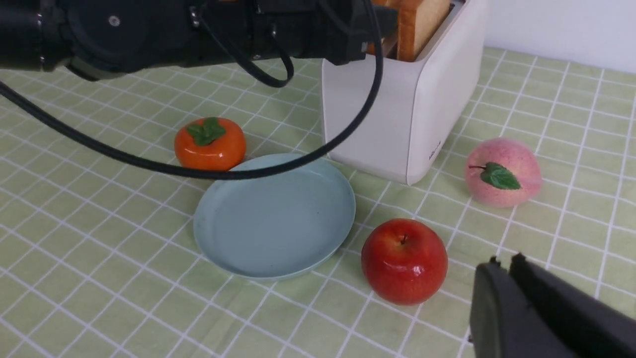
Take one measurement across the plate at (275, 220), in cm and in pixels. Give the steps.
Physical size ~ 18.4 cm
Edges: (196, 241), (355, 208)
Size in the image = sqrt((355 - 196)**2 + (241 - 208)**2) = 162 px
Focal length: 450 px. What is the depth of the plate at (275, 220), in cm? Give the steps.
Distance = focal length * physical size / size in the image = 450 * 18.4 / 162 = 51.1 cm
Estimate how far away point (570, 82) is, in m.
0.657
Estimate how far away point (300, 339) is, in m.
0.431
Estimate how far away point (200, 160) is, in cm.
55.9
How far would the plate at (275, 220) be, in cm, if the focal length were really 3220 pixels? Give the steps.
Distance = focal length * physical size / size in the image = 3220 * 18.4 / 162 = 365.7 cm
